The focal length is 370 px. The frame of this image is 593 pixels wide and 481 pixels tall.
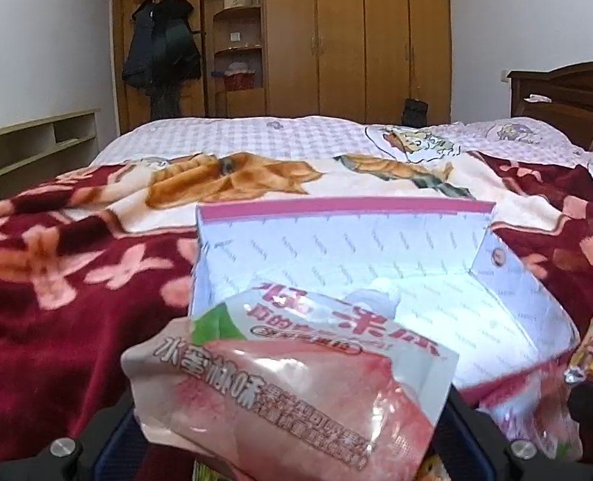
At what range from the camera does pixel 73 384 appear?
20.8cm

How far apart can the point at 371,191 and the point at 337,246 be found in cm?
34.2

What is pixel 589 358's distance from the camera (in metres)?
0.107

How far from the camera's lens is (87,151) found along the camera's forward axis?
189.1cm

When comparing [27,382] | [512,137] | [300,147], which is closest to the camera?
[27,382]

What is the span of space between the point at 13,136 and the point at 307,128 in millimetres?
1242

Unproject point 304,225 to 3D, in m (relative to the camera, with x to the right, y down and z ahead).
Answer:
(0.006, -0.013, 0.303)

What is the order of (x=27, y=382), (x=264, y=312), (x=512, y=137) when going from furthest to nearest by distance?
1. (x=512, y=137)
2. (x=27, y=382)
3. (x=264, y=312)

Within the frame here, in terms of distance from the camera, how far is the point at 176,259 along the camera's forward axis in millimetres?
377

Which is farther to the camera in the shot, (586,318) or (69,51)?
(69,51)

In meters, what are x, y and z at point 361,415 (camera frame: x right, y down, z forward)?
(0.014, 0.037, 0.069)

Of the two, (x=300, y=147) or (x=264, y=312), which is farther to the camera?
(x=300, y=147)

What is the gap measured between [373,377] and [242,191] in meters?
0.568

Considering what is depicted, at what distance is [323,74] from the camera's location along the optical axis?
2.735m

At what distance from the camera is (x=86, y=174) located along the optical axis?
0.678 meters

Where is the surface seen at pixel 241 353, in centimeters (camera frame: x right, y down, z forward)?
(-1.2, 2.5, 7.7)

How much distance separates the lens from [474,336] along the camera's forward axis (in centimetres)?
27.9

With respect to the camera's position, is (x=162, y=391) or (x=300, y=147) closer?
(x=162, y=391)

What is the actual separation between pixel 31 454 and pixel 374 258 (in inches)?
12.82

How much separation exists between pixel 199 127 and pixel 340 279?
0.883 meters

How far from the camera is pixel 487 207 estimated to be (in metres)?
0.311

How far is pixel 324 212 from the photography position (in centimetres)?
29.9
